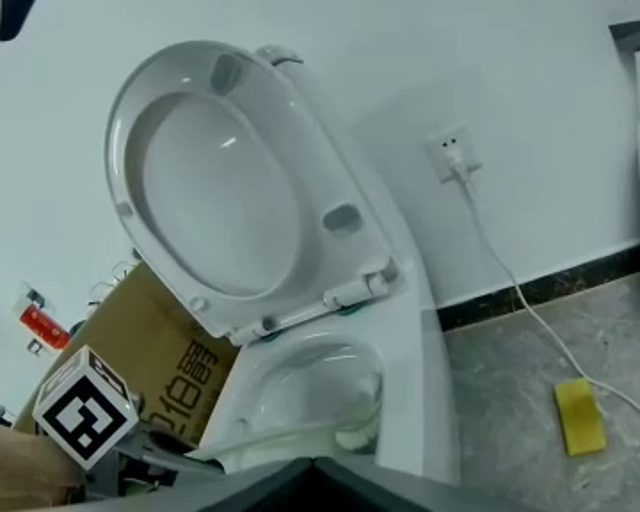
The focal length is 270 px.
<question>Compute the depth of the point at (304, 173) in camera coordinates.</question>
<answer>About 11.5 inches</answer>
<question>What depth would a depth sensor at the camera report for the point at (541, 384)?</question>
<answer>About 17.0 inches</answer>
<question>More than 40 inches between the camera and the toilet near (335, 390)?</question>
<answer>No</answer>
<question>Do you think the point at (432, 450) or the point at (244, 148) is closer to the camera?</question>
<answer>The point at (432, 450)</answer>
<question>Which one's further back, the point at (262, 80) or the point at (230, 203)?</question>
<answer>The point at (230, 203)</answer>
